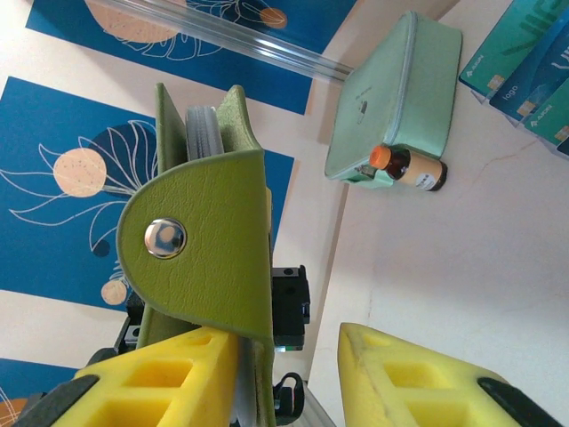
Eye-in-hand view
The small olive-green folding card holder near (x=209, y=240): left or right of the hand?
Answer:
left
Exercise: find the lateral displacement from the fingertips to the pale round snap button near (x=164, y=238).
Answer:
2.9 centimetres left
